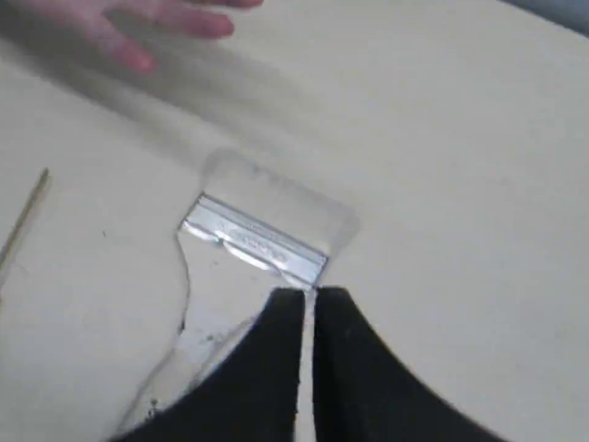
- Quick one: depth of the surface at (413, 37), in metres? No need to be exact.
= 0.45
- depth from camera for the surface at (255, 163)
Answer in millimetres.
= 389
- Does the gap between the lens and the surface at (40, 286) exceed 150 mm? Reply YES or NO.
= YES
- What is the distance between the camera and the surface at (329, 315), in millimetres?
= 101
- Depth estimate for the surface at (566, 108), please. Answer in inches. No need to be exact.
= 17
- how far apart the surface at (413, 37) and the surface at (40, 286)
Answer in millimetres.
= 337
